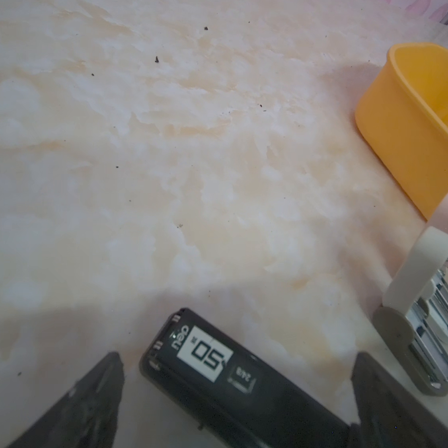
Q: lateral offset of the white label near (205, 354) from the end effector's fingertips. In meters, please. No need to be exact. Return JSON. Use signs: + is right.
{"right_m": -0.01}
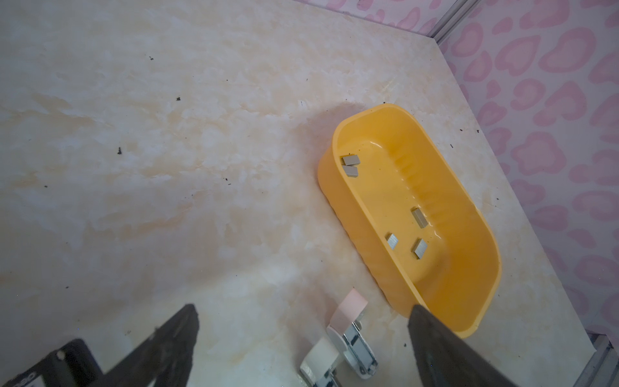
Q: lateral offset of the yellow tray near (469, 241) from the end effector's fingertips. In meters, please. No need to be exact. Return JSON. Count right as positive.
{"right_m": 0.23}
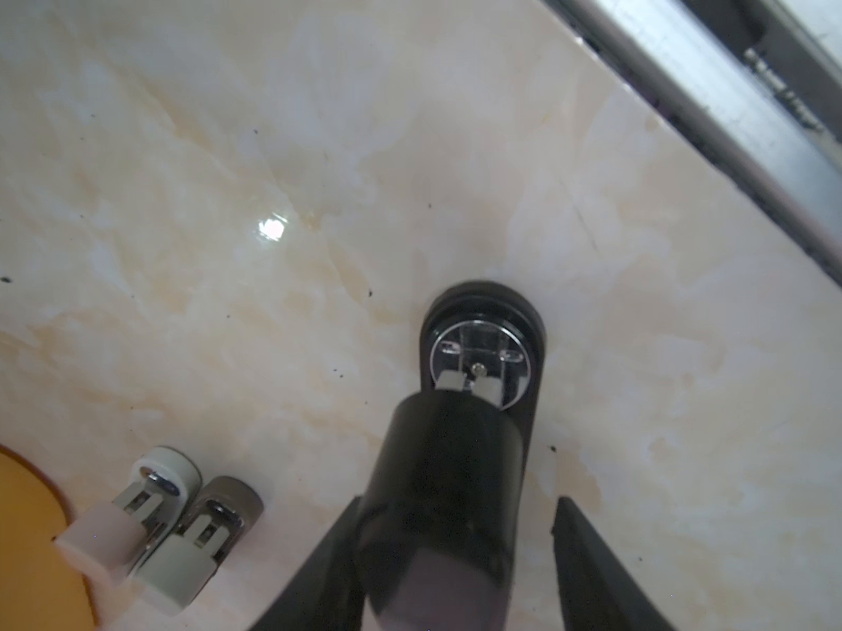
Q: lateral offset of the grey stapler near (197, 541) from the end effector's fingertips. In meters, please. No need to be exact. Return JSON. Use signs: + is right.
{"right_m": -0.10}
